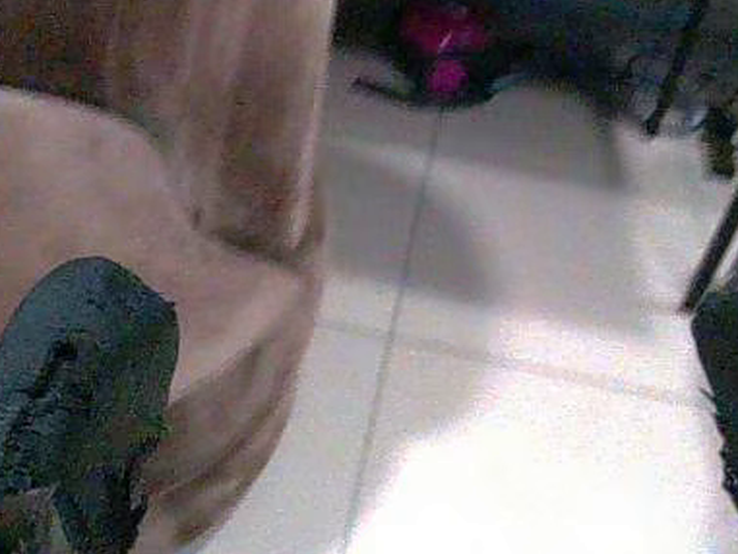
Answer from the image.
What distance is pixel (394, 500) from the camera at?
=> That's 98.6 centimeters.
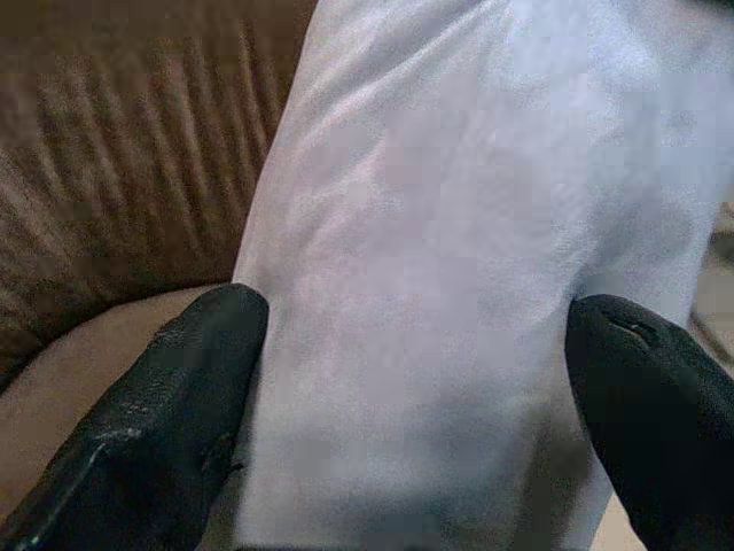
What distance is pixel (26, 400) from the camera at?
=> That's 50.6 centimeters.
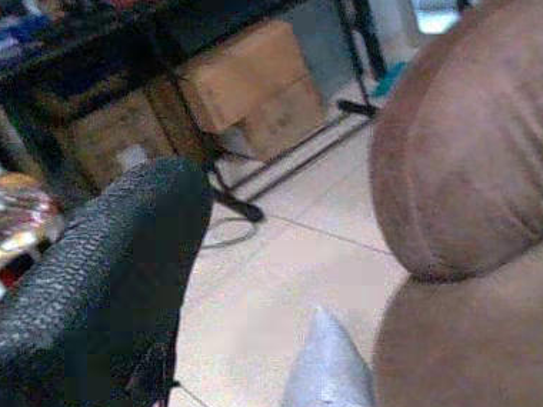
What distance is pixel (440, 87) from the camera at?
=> That's 72.5 centimeters.
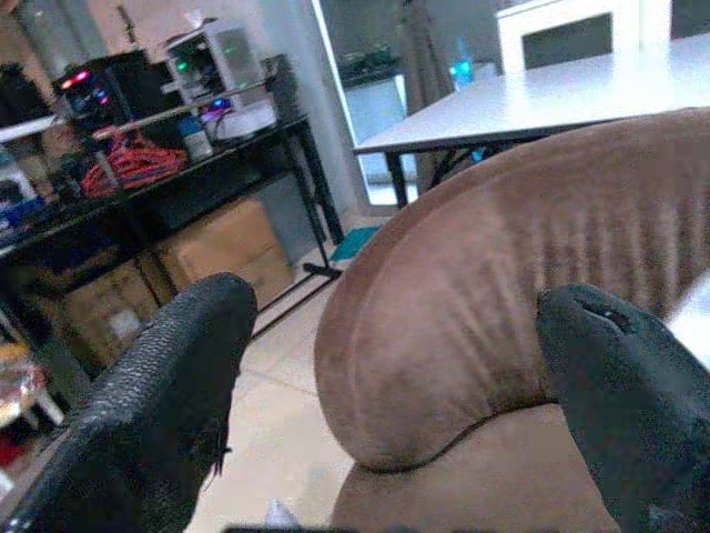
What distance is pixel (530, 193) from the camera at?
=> That's 63.1 centimeters.
